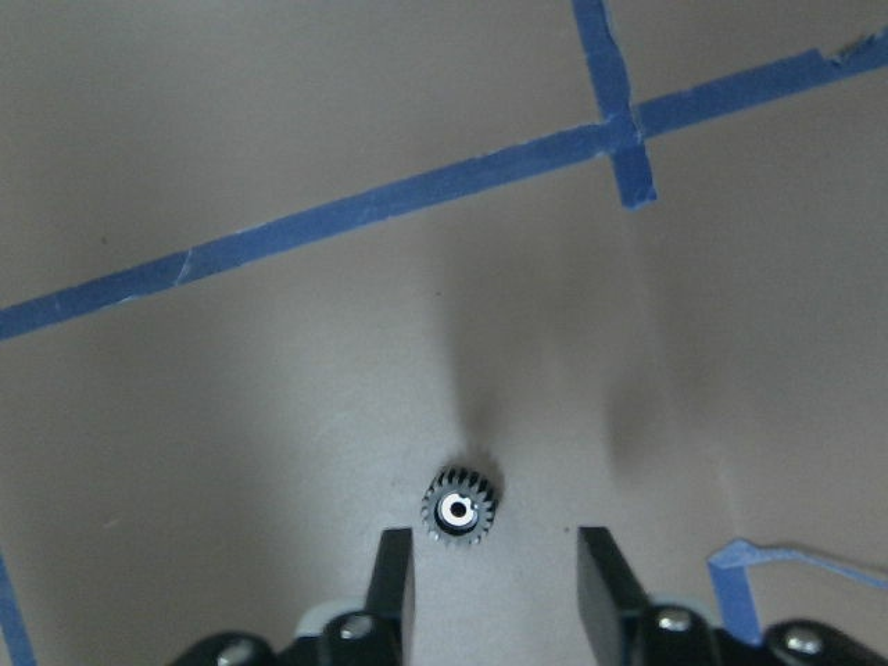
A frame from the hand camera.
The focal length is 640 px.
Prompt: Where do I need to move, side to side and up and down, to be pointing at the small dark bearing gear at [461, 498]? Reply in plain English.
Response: Slide 0.008m left and 0.006m up.

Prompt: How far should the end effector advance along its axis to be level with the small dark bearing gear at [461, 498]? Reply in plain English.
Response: It's 0.033m.

